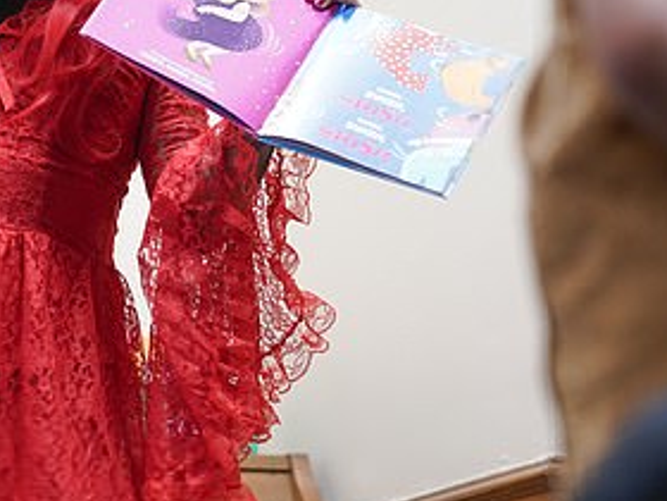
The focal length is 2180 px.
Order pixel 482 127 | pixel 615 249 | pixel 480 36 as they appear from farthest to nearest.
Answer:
pixel 480 36
pixel 482 127
pixel 615 249

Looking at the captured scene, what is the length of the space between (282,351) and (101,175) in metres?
0.30

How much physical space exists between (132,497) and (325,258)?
2.23m

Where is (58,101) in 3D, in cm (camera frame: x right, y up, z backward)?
(-32, 17, -252)

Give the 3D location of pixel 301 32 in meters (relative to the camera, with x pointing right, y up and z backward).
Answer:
(-0.04, 0.25, -2.46)

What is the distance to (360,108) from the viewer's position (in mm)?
2318

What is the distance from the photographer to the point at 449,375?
415 cm

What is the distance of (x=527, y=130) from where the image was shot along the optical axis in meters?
1.06

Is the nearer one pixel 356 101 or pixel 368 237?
pixel 356 101

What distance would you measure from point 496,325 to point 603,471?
311 cm

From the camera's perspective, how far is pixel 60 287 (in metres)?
2.47

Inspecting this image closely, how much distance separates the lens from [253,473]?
449 centimetres

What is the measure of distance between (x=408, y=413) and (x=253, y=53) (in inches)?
77.9

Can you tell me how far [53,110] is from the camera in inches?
99.3

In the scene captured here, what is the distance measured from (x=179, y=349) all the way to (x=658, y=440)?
1.65m

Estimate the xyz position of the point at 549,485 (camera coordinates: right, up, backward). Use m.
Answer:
(0.37, -0.40, -3.76)

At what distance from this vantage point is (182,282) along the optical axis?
97.1 inches

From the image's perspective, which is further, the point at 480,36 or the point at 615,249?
the point at 480,36

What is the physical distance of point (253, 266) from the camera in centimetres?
253

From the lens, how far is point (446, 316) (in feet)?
13.7

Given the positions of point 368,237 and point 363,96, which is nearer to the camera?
point 363,96

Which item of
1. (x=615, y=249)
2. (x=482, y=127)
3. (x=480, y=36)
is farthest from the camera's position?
(x=480, y=36)

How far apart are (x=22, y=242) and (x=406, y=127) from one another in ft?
1.58
